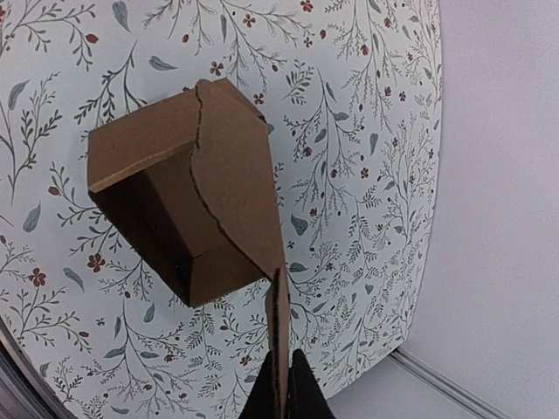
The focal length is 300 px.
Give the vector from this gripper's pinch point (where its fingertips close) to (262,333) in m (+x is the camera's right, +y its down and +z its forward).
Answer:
(-0.026, 0.122, 0.292)

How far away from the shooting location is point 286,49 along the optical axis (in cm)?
28.9

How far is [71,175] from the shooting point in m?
0.21

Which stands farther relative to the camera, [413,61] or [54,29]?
[413,61]

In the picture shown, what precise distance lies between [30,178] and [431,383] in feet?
2.89

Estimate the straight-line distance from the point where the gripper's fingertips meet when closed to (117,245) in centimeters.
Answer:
22.0

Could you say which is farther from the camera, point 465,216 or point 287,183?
point 465,216

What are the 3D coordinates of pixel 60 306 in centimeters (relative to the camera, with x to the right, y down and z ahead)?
(-21.6, 9.8, 22.7)

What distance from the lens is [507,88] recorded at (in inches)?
14.83

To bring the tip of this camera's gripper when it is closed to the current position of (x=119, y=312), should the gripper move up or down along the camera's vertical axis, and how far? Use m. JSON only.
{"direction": "down", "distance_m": 0.057}

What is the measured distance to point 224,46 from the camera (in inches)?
9.98

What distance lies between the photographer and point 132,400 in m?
0.30

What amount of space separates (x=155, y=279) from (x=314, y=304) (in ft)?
0.79

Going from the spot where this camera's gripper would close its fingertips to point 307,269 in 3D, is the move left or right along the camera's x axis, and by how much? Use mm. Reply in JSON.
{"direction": "right", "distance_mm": 34}

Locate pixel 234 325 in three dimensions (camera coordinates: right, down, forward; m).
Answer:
(-0.058, 0.149, 0.354)

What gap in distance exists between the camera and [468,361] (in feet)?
1.77

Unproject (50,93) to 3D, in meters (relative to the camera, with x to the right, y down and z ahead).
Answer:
(-0.188, -0.093, 0.181)

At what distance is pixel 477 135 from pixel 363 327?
42.4cm

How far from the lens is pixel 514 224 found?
42.3 centimetres

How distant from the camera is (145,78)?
0.22 meters

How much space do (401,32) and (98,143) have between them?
44.1 centimetres

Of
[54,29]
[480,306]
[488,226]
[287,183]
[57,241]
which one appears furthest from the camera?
[480,306]

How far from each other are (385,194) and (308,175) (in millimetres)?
165

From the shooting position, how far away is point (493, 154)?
433 mm

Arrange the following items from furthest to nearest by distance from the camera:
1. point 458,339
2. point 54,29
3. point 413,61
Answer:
point 458,339, point 413,61, point 54,29

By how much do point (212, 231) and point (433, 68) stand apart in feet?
1.52

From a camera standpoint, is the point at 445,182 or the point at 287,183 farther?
the point at 445,182
